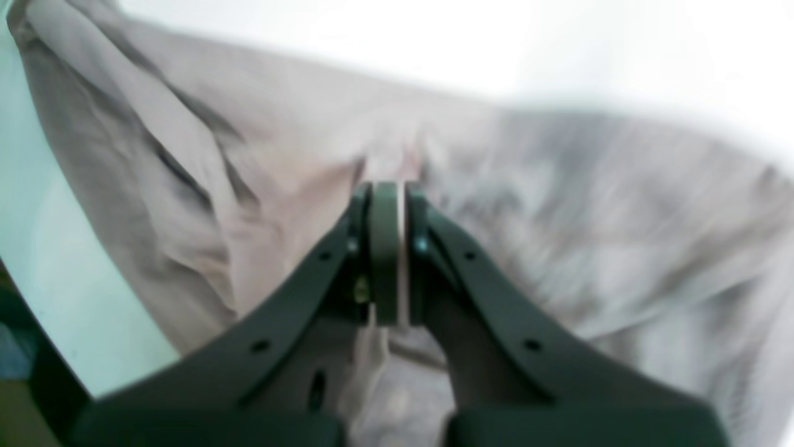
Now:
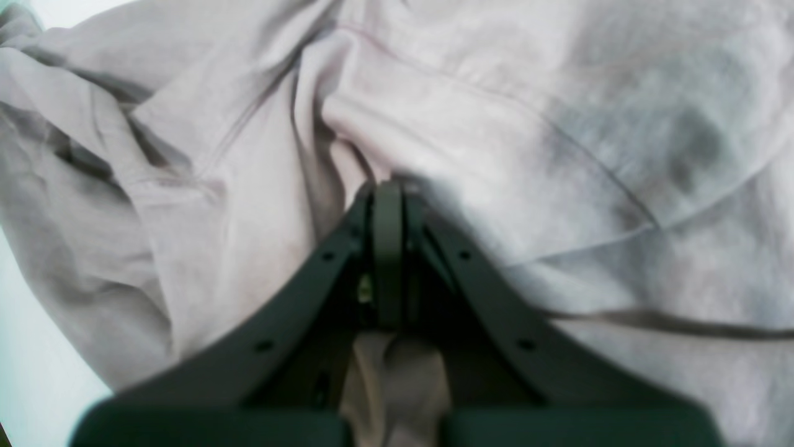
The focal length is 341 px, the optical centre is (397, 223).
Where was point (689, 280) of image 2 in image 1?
out of view
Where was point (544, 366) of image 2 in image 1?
on the gripper
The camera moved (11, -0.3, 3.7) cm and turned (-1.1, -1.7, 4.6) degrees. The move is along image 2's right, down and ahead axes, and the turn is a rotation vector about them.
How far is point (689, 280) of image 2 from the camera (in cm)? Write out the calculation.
Same point in image 1: out of view, so can't triangulate
Estimated depth ≈ 10.0 cm
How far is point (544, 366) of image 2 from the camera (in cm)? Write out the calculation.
Same point in image 1: it moves with the camera, so can't triangulate
Estimated depth ≈ 5.3 cm
